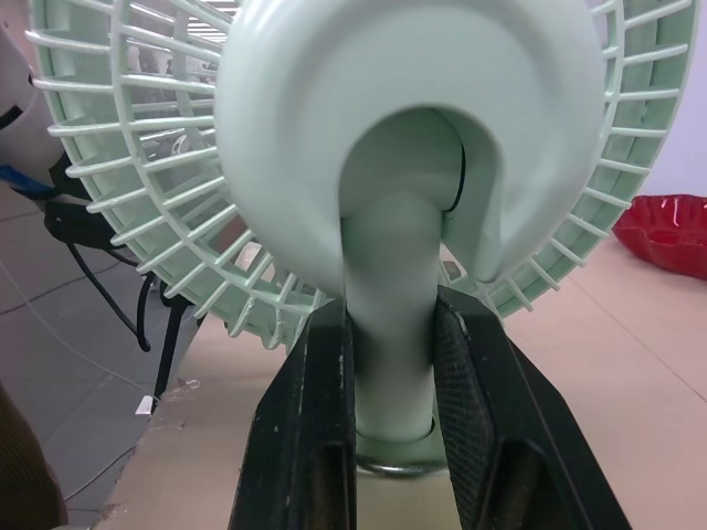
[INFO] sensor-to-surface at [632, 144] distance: 3.9 inches.
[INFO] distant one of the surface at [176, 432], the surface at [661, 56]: The surface at [176, 432].
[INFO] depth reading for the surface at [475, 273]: 2.8 inches.
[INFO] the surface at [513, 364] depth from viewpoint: 2.5 inches.
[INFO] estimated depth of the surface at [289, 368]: 2.6 inches.
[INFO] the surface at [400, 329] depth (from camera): 3.3 inches.
